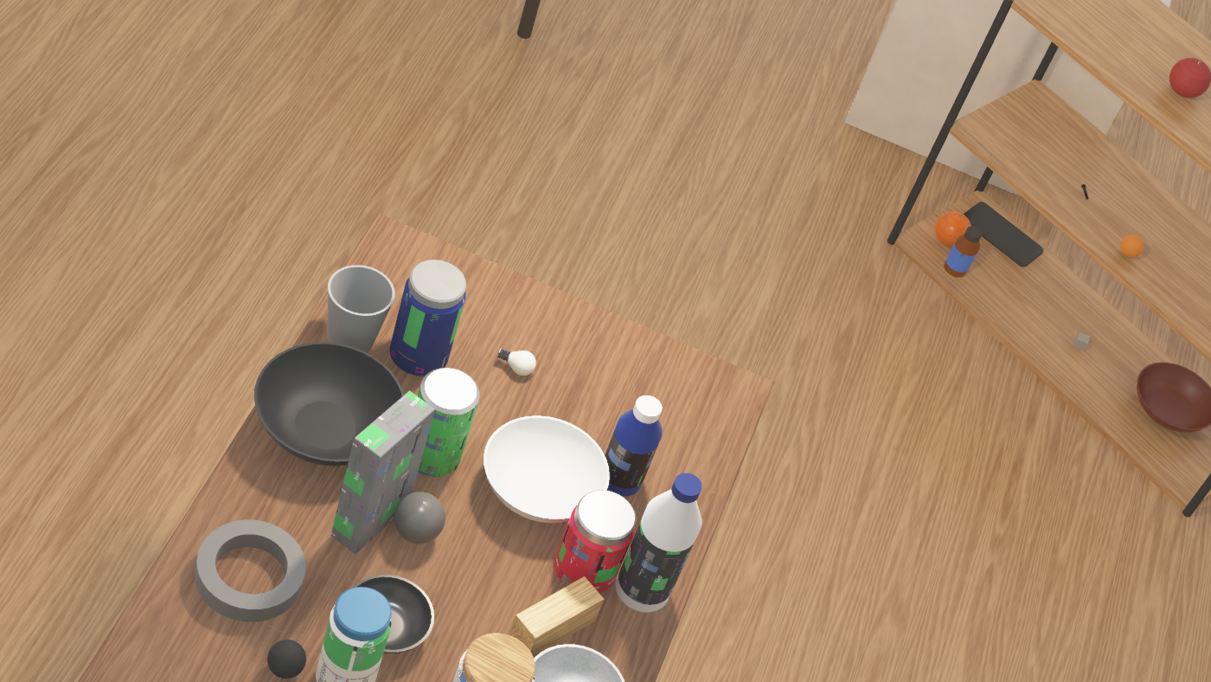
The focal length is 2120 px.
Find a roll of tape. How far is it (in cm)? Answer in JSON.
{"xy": [240, 601], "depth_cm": 220.2}
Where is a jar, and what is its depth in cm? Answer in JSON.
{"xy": [596, 540], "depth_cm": 226.4}
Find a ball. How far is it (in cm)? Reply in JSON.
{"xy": [419, 517], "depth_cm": 229.1}
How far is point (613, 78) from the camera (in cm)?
415.3
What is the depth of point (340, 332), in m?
2.448
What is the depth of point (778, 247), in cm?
394.9
